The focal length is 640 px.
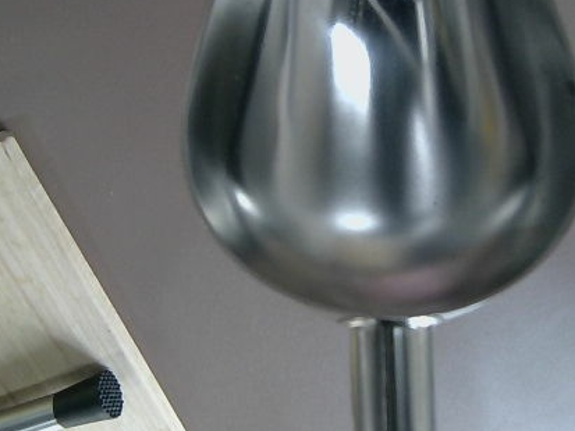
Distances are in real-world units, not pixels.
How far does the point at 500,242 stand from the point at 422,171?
0.073ft

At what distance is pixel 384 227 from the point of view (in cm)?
11.1

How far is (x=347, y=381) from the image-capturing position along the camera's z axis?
1.587 ft

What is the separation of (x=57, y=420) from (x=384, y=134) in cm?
38.3

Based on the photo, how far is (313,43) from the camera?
113mm

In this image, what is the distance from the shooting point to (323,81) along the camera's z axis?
112 mm

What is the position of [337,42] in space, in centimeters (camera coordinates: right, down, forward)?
(0.9, -3.0, 11.1)

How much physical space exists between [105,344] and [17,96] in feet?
0.545

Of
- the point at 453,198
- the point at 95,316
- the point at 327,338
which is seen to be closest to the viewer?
the point at 453,198

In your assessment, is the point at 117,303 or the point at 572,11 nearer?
the point at 572,11

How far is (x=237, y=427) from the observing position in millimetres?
496

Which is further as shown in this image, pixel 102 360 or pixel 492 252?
pixel 102 360

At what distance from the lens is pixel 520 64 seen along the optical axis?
12.3 centimetres

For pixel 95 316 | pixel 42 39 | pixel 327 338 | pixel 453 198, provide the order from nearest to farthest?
pixel 453 198
pixel 42 39
pixel 95 316
pixel 327 338

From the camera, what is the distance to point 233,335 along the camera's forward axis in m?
0.456

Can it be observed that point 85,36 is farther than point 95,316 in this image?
No

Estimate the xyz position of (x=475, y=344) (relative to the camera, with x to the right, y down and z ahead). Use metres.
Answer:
(0.141, 0.097, 0.476)

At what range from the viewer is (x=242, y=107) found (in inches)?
4.83

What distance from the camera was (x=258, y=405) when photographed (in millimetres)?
488

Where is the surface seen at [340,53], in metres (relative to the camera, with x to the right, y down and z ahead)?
(0.009, -0.028, 0.111)

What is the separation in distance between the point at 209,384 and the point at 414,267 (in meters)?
0.387

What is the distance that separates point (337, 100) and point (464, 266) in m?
0.038

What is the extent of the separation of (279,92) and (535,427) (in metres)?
0.498
